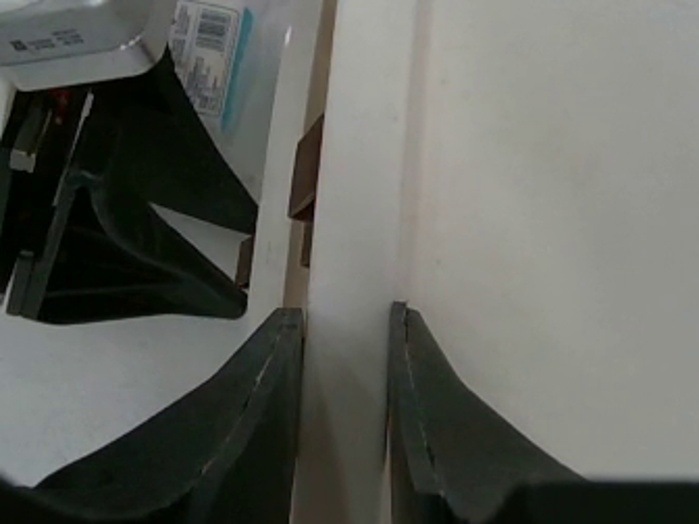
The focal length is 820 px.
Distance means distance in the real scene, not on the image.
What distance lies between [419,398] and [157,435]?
0.102 ft

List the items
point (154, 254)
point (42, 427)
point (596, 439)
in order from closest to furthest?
point (596, 439)
point (154, 254)
point (42, 427)

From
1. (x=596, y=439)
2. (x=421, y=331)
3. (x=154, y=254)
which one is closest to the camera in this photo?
(x=421, y=331)

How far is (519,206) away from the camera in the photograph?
164mm

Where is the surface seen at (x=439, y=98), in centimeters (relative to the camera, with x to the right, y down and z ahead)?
(1.9, -3.3, 16.4)

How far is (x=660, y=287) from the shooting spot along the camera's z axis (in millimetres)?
166

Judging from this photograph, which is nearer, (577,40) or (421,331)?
(421,331)

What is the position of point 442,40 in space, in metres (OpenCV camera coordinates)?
(0.019, -0.046, 0.166)

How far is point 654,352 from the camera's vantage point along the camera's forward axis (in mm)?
165

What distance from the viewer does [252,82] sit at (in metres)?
0.406

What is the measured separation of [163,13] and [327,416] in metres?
0.123

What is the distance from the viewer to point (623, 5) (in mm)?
170

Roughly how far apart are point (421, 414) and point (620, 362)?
84 mm

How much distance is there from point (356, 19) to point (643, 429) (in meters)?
0.099

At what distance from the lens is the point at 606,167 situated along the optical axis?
16.7 cm

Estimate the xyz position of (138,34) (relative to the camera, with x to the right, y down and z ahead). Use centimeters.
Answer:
(-5.1, -5.5, 19.8)

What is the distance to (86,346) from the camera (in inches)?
15.43

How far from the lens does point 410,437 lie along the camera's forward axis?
0.292 feet

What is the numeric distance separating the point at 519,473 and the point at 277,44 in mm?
366

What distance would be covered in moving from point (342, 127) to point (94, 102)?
0.137 metres

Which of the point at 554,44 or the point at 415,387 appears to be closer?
the point at 415,387

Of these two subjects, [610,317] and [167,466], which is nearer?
[167,466]

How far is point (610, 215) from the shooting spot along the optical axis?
166 millimetres
